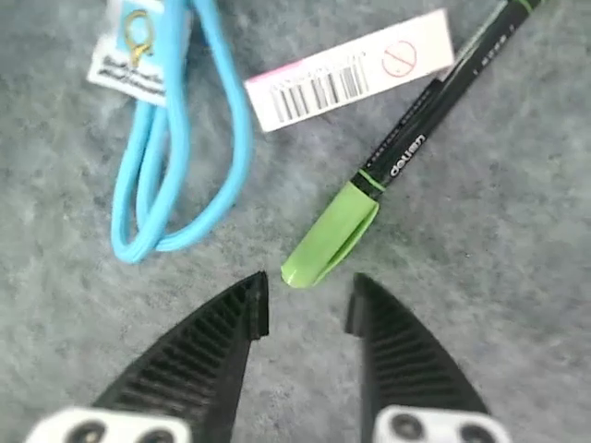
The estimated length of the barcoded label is 6.1 centimetres.
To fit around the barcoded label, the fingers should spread 1.6 centimetres.
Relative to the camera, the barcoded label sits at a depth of 12.2 centimetres.
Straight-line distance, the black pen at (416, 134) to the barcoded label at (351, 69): 3.1 centimetres.
